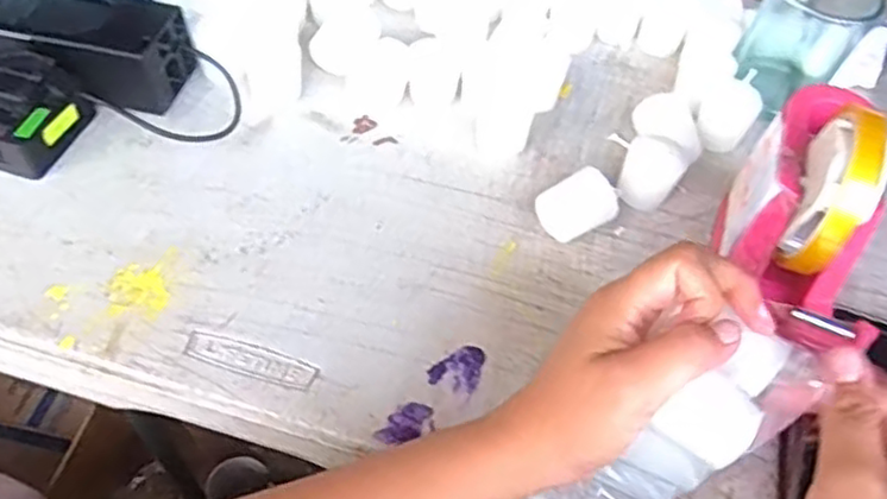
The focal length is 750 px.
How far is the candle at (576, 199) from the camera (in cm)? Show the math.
Opposite edges: (540, 225), (612, 185)
Physical size ≈ 5.3 cm
Size in the image = √((612 - 540)² + (225 - 185)²) = 82 px
Depth = focal length · physical size / size in the image = 750 · 5.3 / 82 = 48.5 cm
